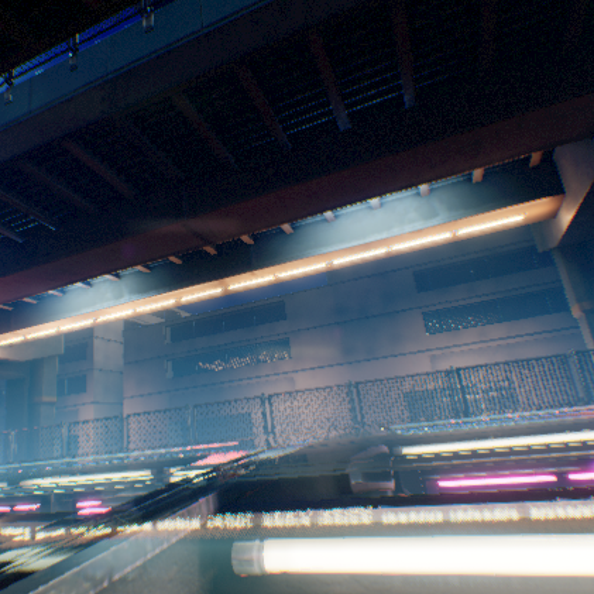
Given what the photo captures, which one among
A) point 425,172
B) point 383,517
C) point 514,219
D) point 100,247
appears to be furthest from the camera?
point 514,219

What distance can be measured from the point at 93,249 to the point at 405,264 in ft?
77.4

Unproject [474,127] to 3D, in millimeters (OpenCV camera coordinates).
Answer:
(4264, -4161, 11630)

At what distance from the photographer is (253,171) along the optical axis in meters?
13.4

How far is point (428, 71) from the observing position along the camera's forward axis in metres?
11.6

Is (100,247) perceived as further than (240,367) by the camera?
No

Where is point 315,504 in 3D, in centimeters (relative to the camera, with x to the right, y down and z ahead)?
(4, 57, 127)

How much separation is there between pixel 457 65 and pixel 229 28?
18.7 feet

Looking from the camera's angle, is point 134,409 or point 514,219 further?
point 134,409

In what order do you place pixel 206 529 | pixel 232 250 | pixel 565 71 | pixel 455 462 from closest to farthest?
pixel 206 529 < pixel 455 462 < pixel 565 71 < pixel 232 250

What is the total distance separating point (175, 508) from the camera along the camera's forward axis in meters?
1.11

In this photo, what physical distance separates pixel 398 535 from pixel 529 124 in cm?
1284

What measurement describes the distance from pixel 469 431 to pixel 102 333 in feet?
138

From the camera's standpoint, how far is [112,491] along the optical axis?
8655mm

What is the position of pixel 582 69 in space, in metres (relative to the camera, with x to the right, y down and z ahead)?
(6.45, -5.23, 11.19)

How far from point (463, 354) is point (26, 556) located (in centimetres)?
3234

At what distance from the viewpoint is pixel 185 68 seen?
34.5 feet

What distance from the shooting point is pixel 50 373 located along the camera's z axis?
2775cm

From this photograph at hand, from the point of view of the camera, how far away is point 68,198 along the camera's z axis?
13.9 meters

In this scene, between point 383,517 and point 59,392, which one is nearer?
point 383,517

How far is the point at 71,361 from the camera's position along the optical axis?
40455mm

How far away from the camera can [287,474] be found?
2.02 meters

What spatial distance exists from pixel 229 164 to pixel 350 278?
21.8 metres
